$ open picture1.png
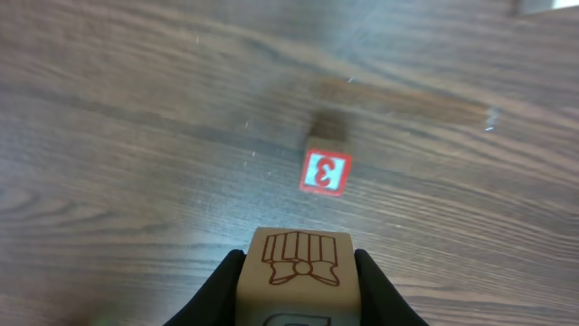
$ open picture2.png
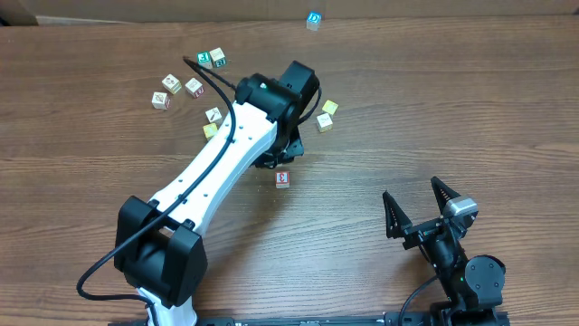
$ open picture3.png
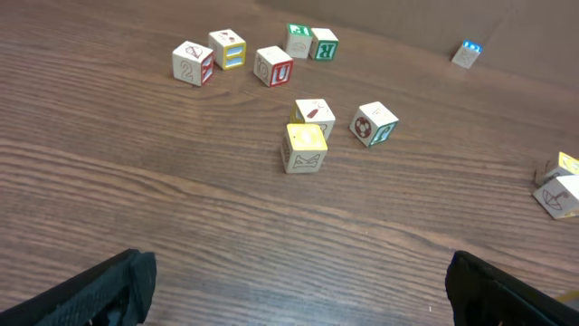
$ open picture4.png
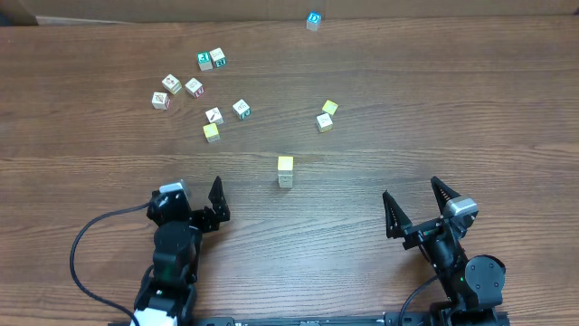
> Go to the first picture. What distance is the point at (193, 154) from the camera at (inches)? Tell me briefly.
About 8.9 inches.
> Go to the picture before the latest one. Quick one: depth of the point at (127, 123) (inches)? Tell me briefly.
Depth: 9.9 inches.
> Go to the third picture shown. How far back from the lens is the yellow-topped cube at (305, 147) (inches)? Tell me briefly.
9.2 inches, roughly.
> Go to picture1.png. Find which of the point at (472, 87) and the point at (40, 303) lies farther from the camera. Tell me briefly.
The point at (40, 303) is the more distant one.
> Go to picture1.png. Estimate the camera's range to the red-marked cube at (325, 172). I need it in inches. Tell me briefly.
It's 7.2 inches away.
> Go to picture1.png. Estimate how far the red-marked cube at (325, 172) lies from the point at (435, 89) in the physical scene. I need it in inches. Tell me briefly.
That's roughly 3.8 inches.
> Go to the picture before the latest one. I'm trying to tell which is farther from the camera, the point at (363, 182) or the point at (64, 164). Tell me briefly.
The point at (363, 182) sits farther back.
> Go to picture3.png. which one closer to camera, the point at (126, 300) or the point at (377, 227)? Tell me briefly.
the point at (126, 300)
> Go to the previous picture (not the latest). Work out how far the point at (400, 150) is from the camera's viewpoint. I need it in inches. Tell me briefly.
12.1 inches or so.
